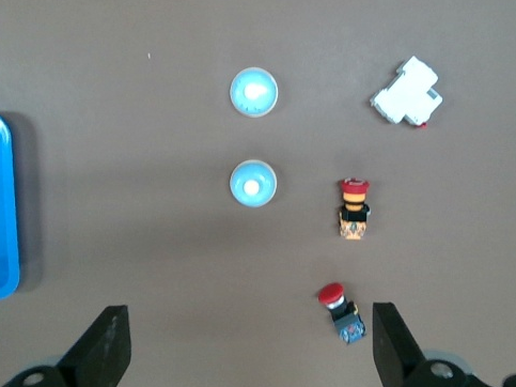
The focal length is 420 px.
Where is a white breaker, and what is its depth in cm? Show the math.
Pixel: (406, 94)
Endpoints: (388, 121), (433, 72)
Apparent size = sqrt((433 - 388)^2 + (121 - 72)^2) = 67 px
Actual size ≈ 8.2 cm
Distance from the camera = focal length * actual size / apparent size = 420 * 8.2 / 67 = 51.4 cm
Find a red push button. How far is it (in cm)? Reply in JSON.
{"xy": [342, 312], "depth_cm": 57.0}
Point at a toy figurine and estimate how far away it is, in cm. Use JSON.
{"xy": [355, 207], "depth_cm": 54.8}
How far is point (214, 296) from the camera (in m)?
0.597
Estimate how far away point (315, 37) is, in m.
0.549
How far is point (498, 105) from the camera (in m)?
0.549
